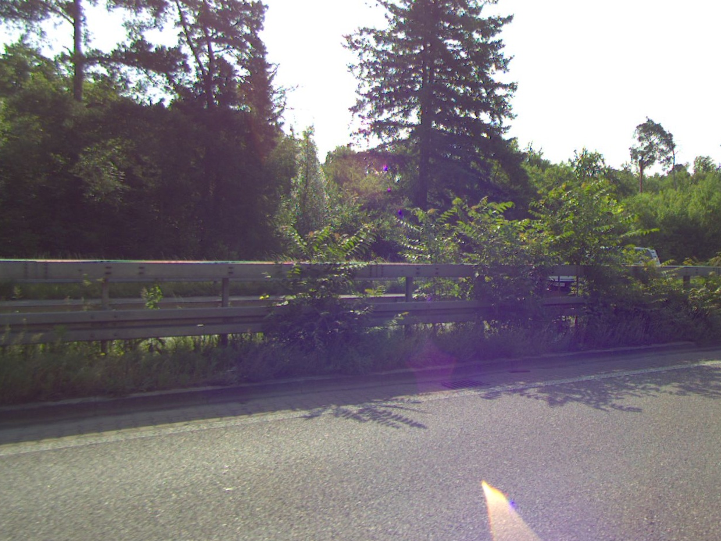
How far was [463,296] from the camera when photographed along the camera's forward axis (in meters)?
8.53

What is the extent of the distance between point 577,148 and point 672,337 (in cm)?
5697

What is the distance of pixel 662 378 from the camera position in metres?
6.68

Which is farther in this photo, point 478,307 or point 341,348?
point 478,307

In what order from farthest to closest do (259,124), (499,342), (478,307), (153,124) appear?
(259,124) > (153,124) > (478,307) > (499,342)

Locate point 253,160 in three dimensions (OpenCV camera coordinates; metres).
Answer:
(-6.22, -6.25, 34.32)

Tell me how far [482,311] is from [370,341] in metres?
2.05

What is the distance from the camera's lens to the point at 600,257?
9.79m

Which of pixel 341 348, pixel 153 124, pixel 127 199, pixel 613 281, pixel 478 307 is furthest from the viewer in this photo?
pixel 127 199

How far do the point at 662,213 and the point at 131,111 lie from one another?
1723 inches

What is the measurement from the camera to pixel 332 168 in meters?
54.1

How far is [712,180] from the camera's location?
50547 millimetres

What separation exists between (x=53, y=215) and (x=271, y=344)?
27448 millimetres

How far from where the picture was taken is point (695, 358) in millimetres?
8087

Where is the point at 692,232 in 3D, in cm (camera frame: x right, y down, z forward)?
(3024, -329, 4941)

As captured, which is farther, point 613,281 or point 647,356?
point 613,281

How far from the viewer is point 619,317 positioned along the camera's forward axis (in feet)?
30.6

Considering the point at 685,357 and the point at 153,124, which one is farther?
the point at 153,124

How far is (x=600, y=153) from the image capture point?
61.2m

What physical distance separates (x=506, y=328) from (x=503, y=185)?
3183 cm

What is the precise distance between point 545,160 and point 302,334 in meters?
56.8

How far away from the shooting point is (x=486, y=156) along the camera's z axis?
132ft

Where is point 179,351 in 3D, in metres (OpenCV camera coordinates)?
(-2.03, 0.88, 6.75)
